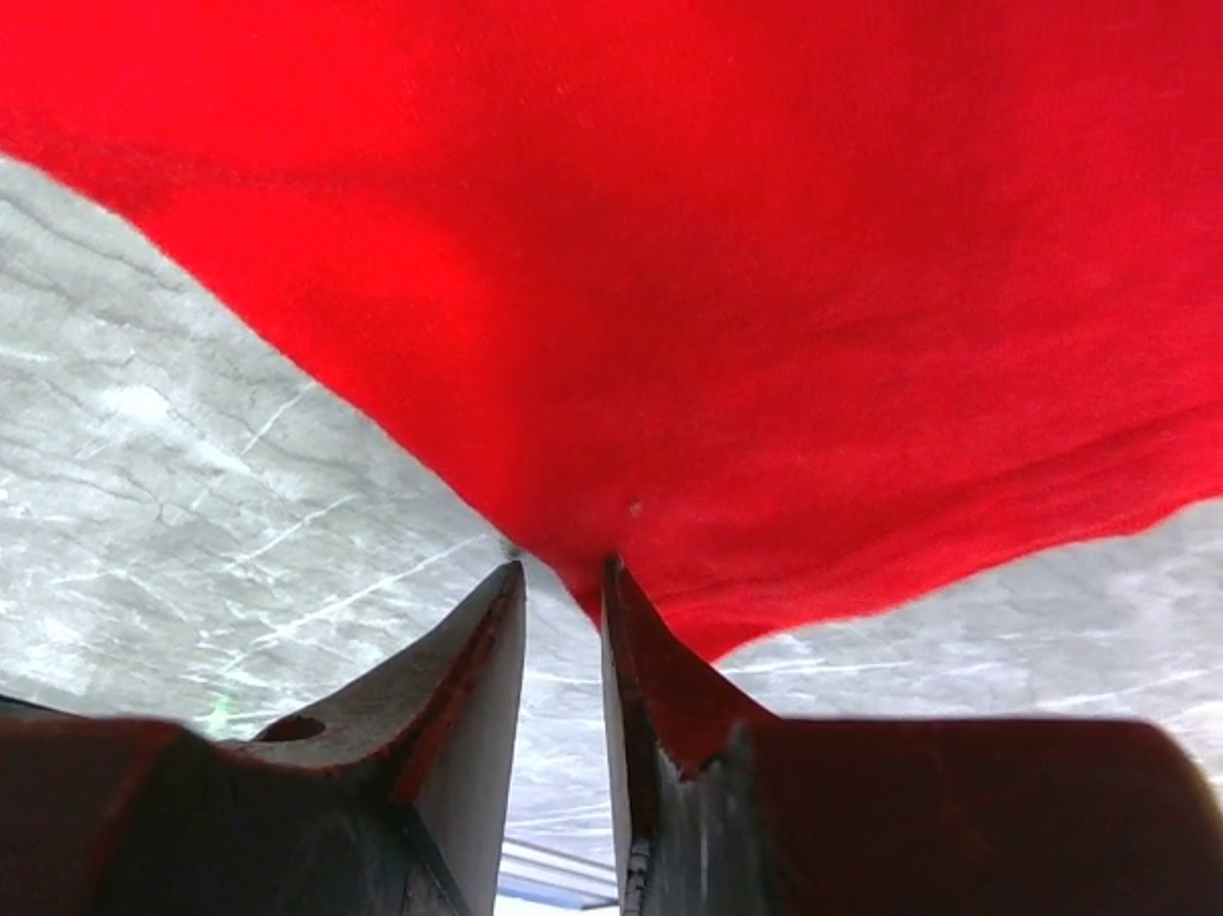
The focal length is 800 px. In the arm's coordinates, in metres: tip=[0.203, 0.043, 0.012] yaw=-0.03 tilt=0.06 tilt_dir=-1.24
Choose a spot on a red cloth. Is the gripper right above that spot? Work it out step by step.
Red cloth: pixel (805, 305)
Going straight down, the gripper lands at: (560, 574)
Offset right in the picture ≈ 0.033 m
Offset up in the picture ≈ 0.064 m
Picture right, in the arm's axes = (cos(yaw), sin(yaw)) = (cos(-0.03), sin(-0.03)) = (1.000, -0.030)
Picture up, in the arm's axes = (-sin(yaw), cos(yaw)) = (0.030, 1.000)
Move = offset right × picture right + offset up × picture up = 0.033 × (1.000, -0.030) + 0.064 × (0.030, 1.000) = (0.035, 0.063) m
New position = tip + move = (0.203, 0.043) + (0.035, 0.063) = (0.238, 0.106) m
Distance to move = √(0.035² + 0.063²) = 0.072 m
Lined up (within 0.02 m)? 0.072 ≥ 0.02, so no
